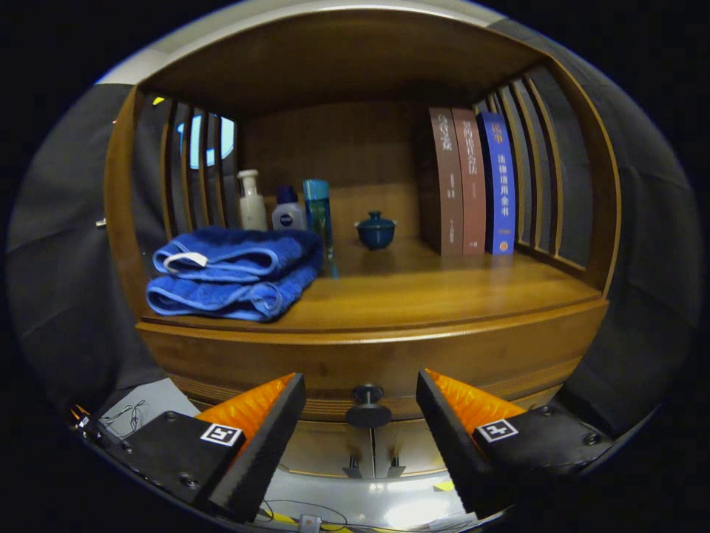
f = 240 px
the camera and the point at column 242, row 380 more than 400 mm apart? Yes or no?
no
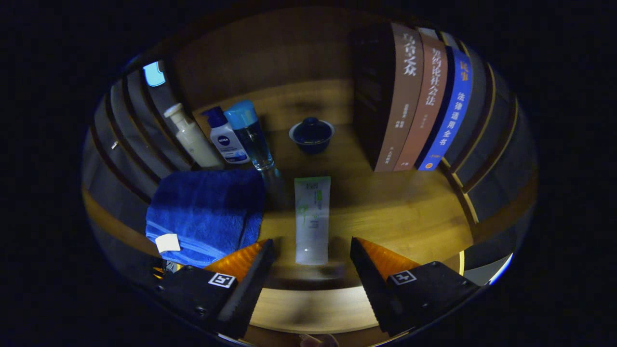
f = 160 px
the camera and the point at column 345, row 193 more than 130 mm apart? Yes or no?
yes
